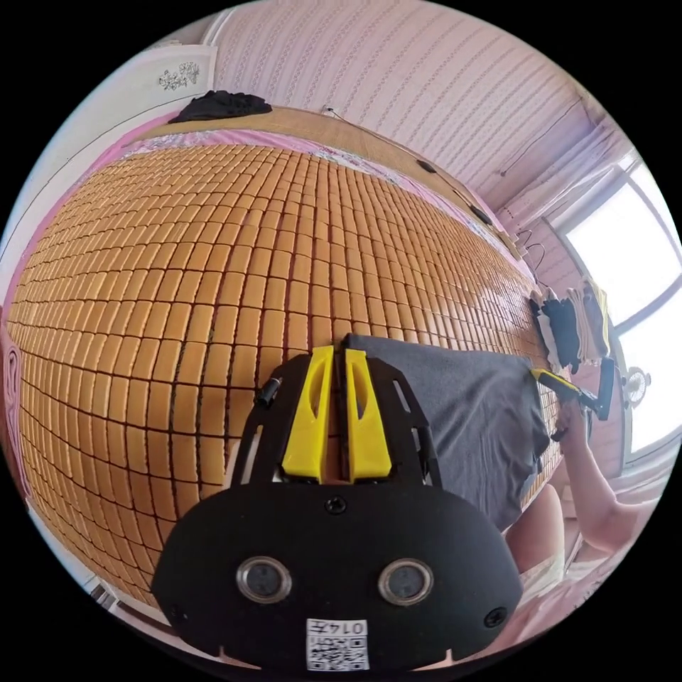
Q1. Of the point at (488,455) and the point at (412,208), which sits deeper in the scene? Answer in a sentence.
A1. Seen from the camera, of the point at (488,455) and the point at (412,208) the further one is the point at (412,208).

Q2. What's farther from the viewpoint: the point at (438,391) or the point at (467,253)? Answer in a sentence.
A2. Looking at the point at (438,391) and the point at (467,253), the one further back is the point at (467,253).

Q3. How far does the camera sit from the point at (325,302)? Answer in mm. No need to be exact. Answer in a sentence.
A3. The camera's distance to the point at (325,302) comes out to 201 mm.

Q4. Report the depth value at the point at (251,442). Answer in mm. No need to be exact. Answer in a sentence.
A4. Looking through the camera, the point at (251,442) is about 66 mm away.

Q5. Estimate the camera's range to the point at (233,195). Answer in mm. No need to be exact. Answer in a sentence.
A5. The distance from the camera to the point at (233,195) is 207 mm.

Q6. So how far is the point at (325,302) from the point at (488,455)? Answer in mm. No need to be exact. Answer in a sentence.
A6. The distance of the point at (325,302) from the point at (488,455) is about 299 mm.

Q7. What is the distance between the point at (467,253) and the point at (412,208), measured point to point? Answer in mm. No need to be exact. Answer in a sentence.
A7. A straight line from the point at (467,253) to the point at (412,208) would be 181 mm long.

